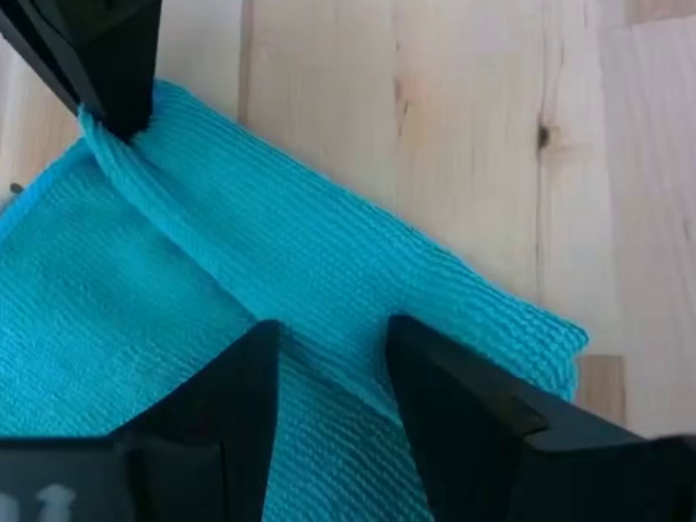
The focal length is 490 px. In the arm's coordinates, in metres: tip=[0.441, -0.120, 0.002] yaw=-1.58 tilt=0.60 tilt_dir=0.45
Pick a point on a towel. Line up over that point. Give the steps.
Towel: at (331, 349)
Where the gripper would land: (331, 340)
Gap right in the picture ≈ 0.000 m
Gap up in the picture ≈ -0.002 m
Picture right, in the arm's axes = (cos(yaw), sin(yaw)) = (cos(-1.58), sin(-1.58)) = (-0.009, -1.000)
Picture up, in the arm's axes = (-sin(yaw), cos(yaw)) = (1.000, -0.009)
Move = gap right · picture right + gap up · picture up = 0.000 · (-0.009, -1.000) + (-0.002) · (1.000, -0.009) = (-0.002, 0.000) m
Goal = tip + move = (0.441, -0.120) + (-0.002, 0.000) = (0.439, -0.120) m
Length of the move = √((-0.002)² + 0.000²) = 0.002 m
Lined up before the move (within 0.02 m)? 0.002 < 0.02, so yes
